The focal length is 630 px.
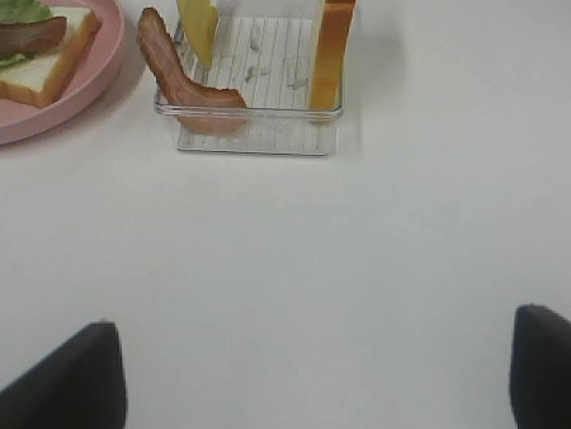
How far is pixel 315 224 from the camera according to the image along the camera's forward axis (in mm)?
434

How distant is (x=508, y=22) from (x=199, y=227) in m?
0.344

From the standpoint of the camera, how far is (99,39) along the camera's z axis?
55.2cm

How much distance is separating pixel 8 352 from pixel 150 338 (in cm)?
8.2

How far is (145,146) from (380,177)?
178 mm

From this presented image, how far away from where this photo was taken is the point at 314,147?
0.466m

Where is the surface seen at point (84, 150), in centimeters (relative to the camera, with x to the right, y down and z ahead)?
(-15.1, -4.8, 48.3)

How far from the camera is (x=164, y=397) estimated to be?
36.3 cm

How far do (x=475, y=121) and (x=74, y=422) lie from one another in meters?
0.445

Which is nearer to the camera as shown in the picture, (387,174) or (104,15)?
(387,174)

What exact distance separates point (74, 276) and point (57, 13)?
0.851 ft

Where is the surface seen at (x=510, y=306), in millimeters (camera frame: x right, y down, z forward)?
(139, 57, 391)

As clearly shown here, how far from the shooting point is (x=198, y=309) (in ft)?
1.303

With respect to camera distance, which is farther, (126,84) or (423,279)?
(126,84)

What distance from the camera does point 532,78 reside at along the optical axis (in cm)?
51.9

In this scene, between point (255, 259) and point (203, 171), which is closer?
point (255, 259)

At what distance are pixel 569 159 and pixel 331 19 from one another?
205 millimetres

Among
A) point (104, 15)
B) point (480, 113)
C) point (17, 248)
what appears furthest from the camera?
point (104, 15)

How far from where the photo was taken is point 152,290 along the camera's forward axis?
407 millimetres

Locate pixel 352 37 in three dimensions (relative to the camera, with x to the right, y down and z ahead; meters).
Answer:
(0.059, -0.158, 0.559)

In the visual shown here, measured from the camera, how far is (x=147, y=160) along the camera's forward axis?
1.558 feet

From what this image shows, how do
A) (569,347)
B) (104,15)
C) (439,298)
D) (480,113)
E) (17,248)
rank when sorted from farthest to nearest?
(104,15), (480,113), (17,248), (439,298), (569,347)

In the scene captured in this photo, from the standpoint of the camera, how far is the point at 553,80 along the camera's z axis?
51.7 cm
